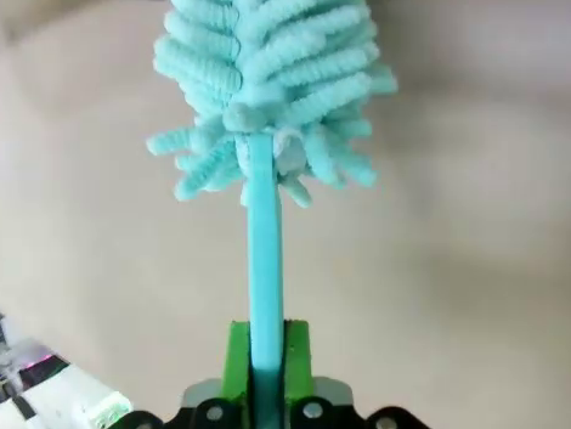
measured depth of the spot at pixel <292, 361>: 12 cm
the spot at pixel <134, 52> rearward offset from the spot at pixel <280, 150>: 18 cm
the spot at pixel <548, 415> depth estimate: 20 cm
lens-to-spot at pixel <173, 400> distance: 39 cm
estimated 3D distance, the spot at pixel <202, 0> to the spot at pixel <292, 361>: 12 cm
which nearer the spot at pixel <333, 363> vs the spot at pixel <202, 0>: the spot at pixel <202, 0>
distance between the spot at pixel <333, 363> and the spot at pixel <548, 415>: 14 cm
